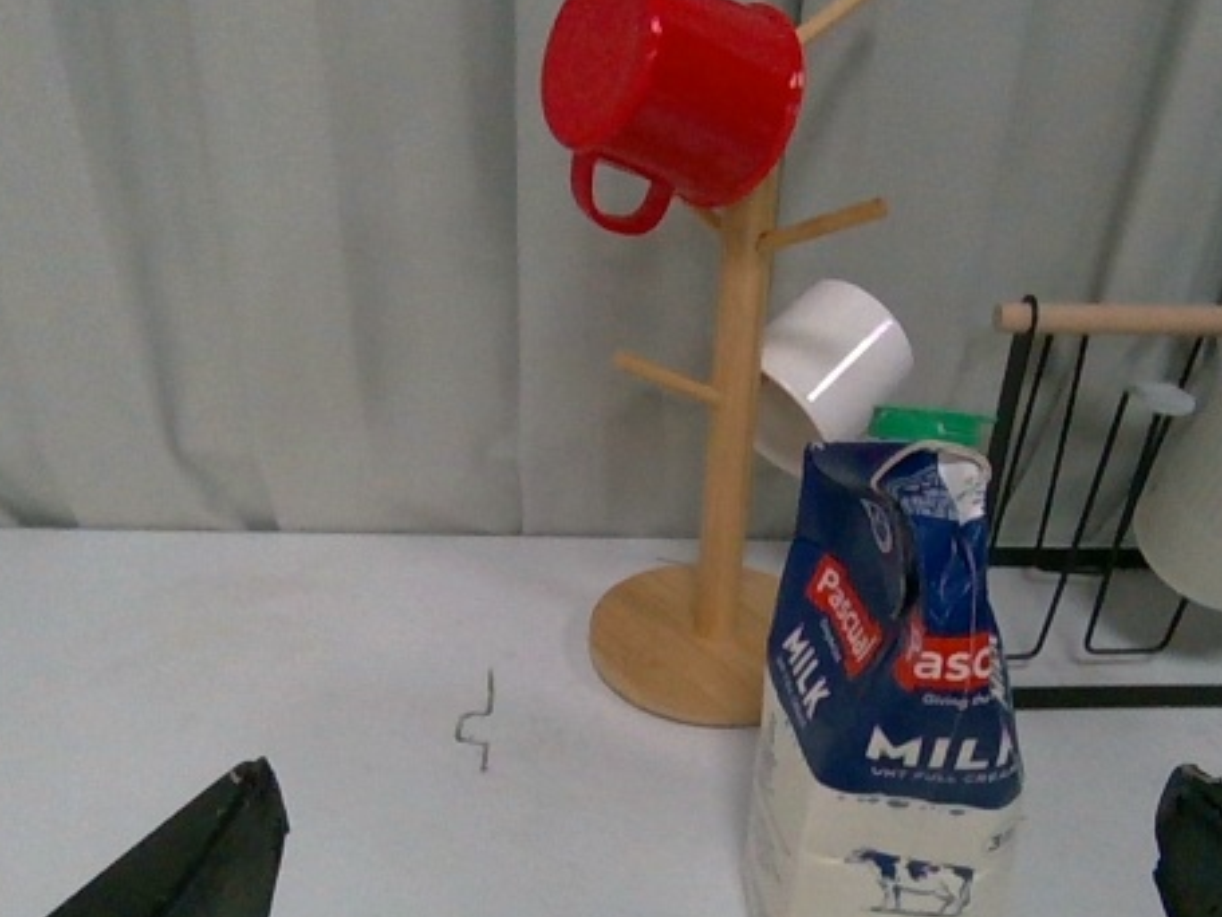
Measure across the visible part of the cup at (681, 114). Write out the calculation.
Physical size ≈ 8.9 cm
Endpoints: (544, 63), (780, 151)
Size in the image = √((780 - 544)² + (151 - 63)²) = 252 px
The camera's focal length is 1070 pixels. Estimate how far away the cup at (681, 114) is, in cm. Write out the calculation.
Distance = focal length × physical size / size in the image = 1070 × 8.9 / 252 = 37.8 cm
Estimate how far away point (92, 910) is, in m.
0.077
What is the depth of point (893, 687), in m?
0.290
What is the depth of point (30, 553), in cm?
61.5
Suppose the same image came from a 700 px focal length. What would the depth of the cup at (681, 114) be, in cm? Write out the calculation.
Distance = focal length × physical size / size in the image = 700 × 8.9 / 252 = 24.7 cm
